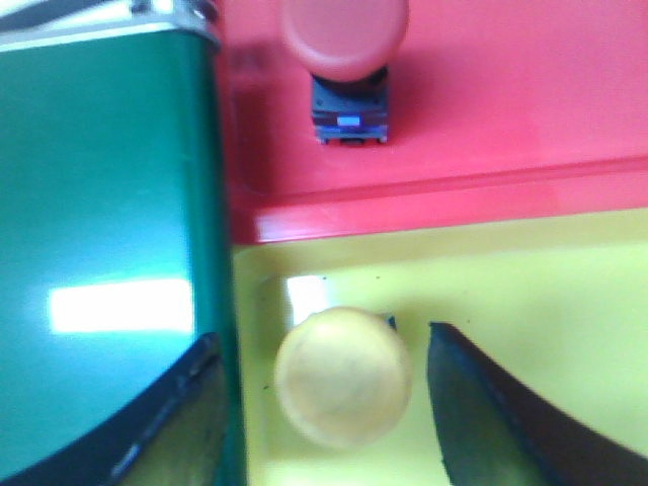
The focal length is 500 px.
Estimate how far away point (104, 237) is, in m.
0.155
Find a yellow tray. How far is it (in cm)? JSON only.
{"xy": [548, 293], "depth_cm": 21.2}
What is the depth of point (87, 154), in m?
0.158
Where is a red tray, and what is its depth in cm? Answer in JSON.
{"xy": [518, 100], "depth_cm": 22.0}
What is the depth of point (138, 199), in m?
0.155
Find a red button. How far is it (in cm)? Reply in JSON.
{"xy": [342, 39], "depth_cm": 14.7}
